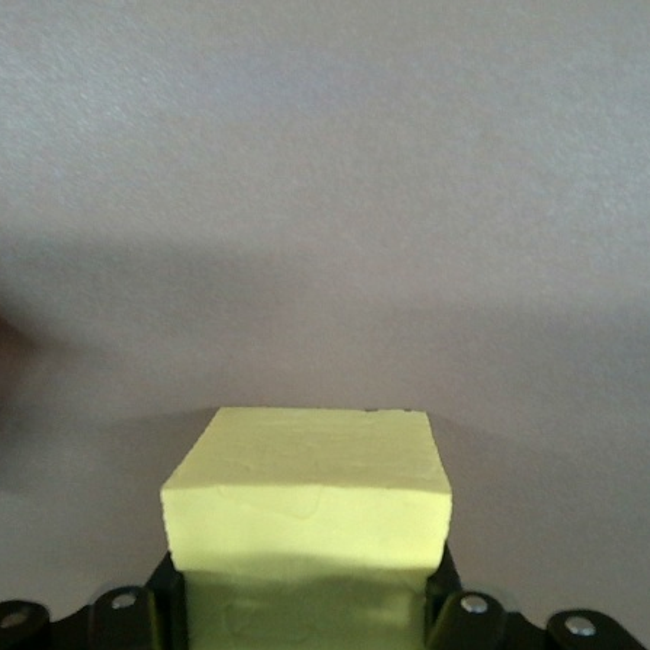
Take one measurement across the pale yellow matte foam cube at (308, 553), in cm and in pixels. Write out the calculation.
Actual size ≈ 6.0 cm
Edge pixels: (172, 553), (441, 553)
Apparent size = 441 − 172 = 269 px
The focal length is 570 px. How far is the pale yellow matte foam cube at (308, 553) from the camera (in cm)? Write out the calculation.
Depth = focal length × actual size ÷ apparent size = 570 × 6.0 ÷ 269 = 12.7 cm
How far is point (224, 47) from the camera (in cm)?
15.2
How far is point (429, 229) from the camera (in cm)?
16.3
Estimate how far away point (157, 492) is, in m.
0.184
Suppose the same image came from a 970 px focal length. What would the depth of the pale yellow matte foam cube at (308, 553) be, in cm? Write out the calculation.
Depth = focal length × actual size ÷ apparent size = 970 × 6.0 ÷ 269 = 21.6 cm
